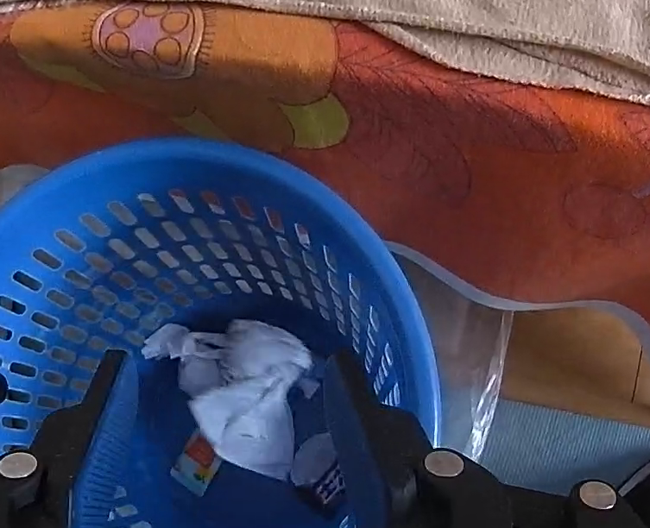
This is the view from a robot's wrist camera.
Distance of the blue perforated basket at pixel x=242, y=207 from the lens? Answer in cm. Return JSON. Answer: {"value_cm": 26.1}
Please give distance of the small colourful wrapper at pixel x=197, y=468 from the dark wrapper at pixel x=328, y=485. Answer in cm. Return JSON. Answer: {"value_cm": 11.5}
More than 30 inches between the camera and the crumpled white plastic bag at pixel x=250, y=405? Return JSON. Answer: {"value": false}
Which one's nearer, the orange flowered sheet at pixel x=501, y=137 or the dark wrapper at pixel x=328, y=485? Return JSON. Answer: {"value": "orange flowered sheet"}
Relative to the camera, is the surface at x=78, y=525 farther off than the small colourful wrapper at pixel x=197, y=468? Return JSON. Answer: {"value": false}
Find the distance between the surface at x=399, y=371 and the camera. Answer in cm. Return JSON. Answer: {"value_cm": 20.1}
